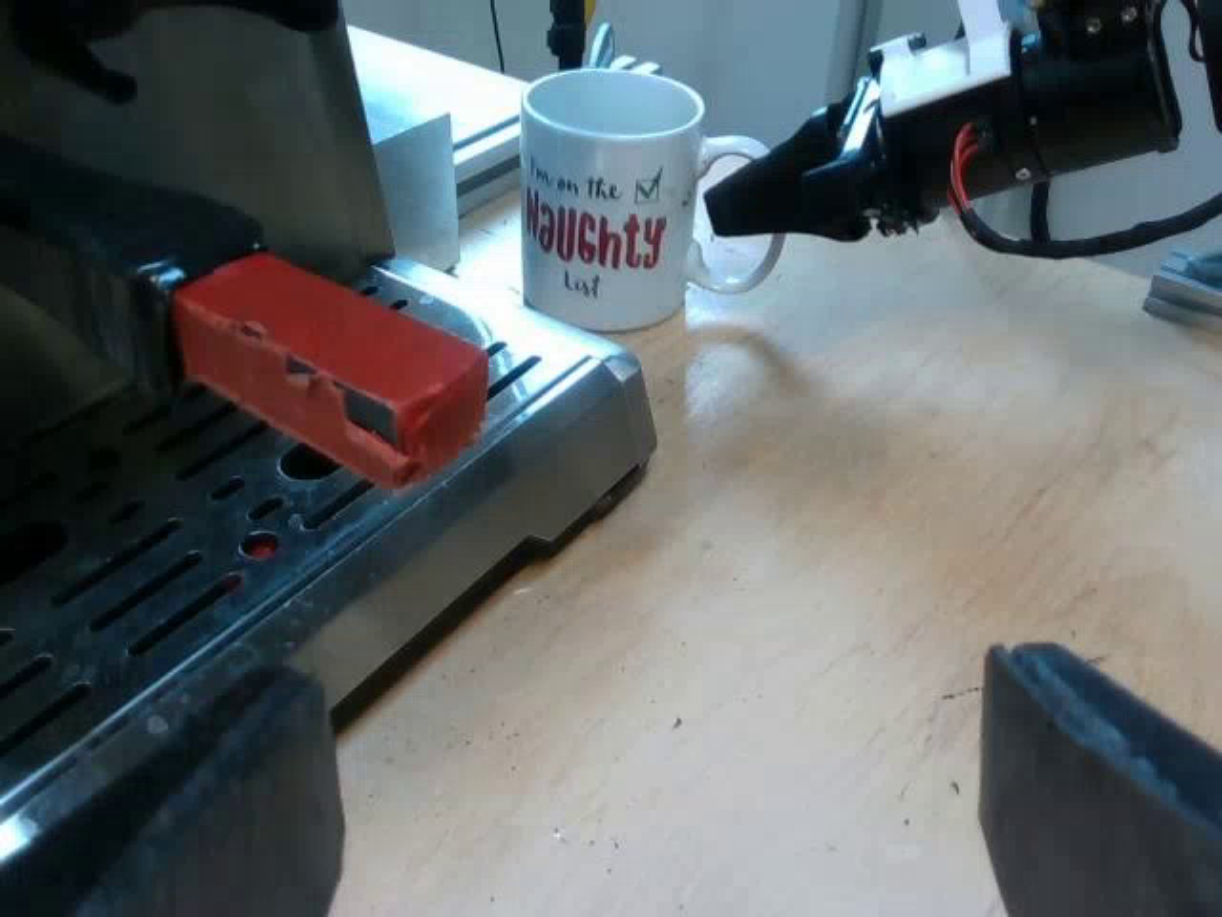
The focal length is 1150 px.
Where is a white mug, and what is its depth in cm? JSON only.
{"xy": [608, 191], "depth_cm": 49.1}
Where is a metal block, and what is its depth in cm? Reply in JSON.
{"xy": [421, 182], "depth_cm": 53.6}
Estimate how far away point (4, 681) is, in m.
0.293
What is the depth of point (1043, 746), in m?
0.102
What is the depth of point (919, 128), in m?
0.433
